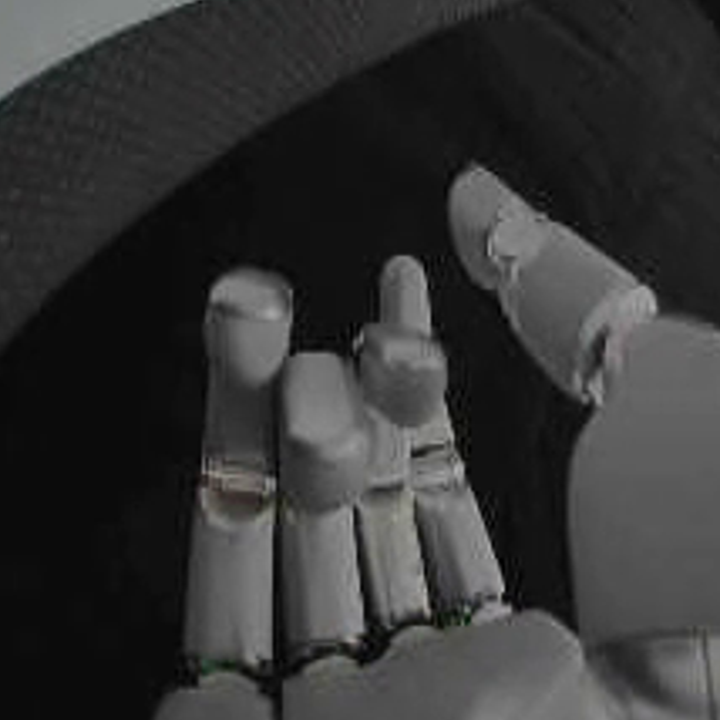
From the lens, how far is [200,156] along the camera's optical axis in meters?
0.278

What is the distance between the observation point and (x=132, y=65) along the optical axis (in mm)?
185

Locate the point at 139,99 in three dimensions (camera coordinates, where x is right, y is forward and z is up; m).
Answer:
(-0.113, 0.203, 0.097)

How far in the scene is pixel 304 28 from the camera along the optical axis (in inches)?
10.40

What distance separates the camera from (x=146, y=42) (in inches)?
7.13

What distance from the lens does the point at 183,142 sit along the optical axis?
10.04 inches

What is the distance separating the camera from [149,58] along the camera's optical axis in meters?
0.190

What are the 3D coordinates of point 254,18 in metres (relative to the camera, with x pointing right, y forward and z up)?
(-0.066, 0.224, 0.144)

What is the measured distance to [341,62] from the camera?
332mm

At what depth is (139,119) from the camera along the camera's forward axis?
0.697 feet

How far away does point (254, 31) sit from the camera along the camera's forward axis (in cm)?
23.2
